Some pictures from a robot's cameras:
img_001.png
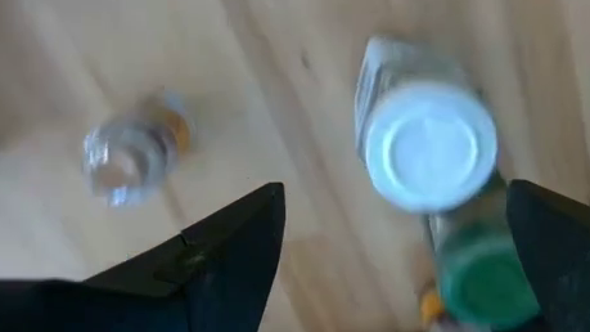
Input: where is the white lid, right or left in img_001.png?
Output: right
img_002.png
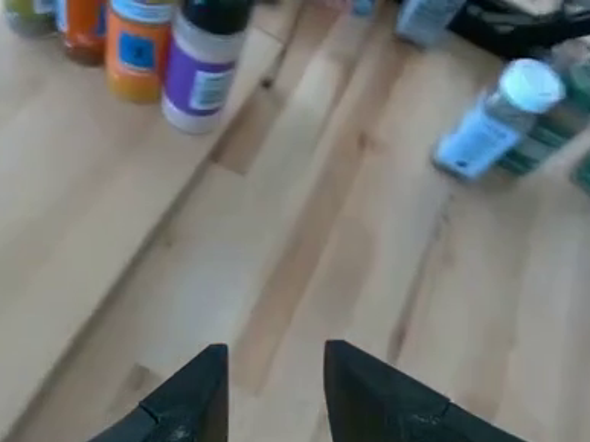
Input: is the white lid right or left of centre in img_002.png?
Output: right
